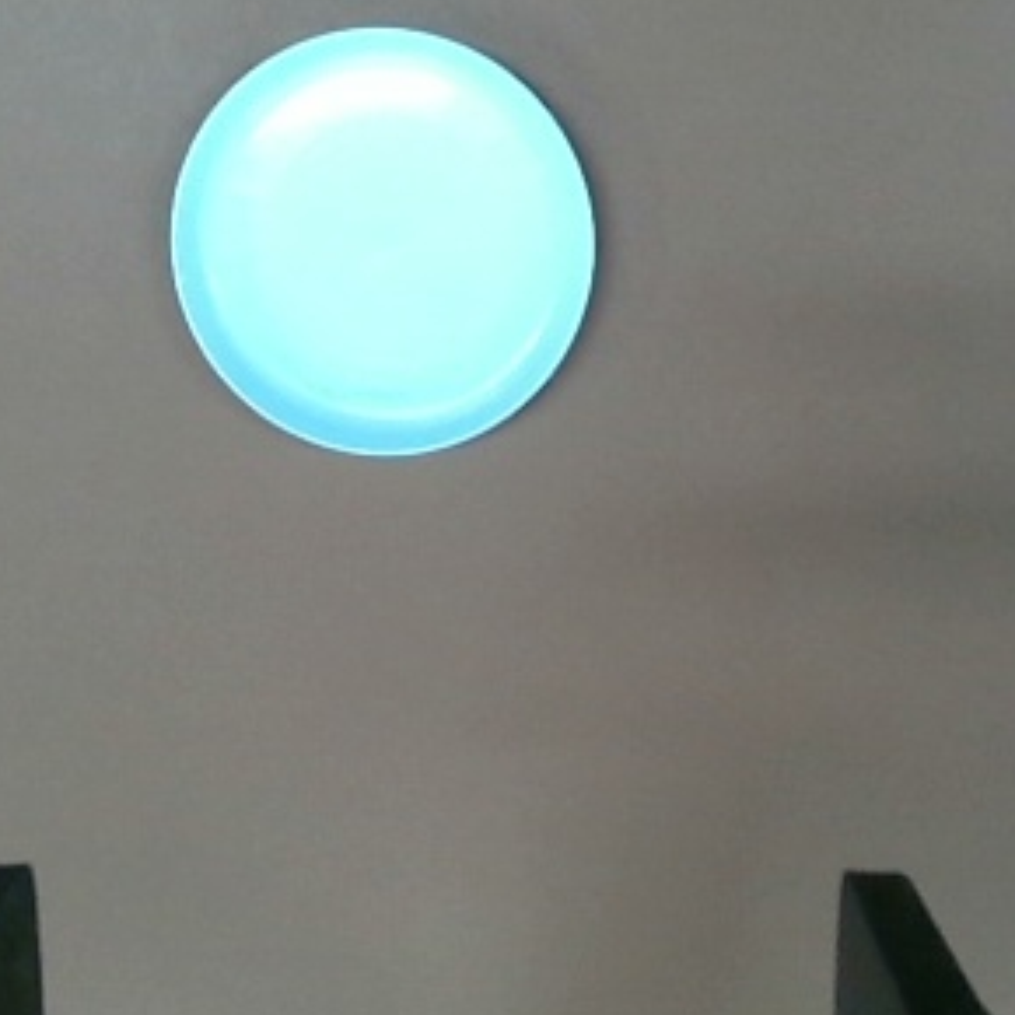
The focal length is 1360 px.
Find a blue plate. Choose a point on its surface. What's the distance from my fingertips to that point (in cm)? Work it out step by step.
Where the fingertips would meet: at (436, 948), depth ≈ 16.4 cm
Blue plate: at (383, 239), depth ≈ 60.1 cm
Ahead = object depth − fingertip depth = 60.1 − 16.4 = 43.7 cm
Right of the fingertips ≈ -5.1 cm
Down from the fingertips ≈ -14.9 cm
Straight-line distance = √(ahead² + right² + down²) = √(43.7² + (-5.1)² + (-14.9)²) = 46.5 cm
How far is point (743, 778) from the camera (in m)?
0.657
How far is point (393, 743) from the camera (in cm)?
66.1
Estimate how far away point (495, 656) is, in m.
0.649
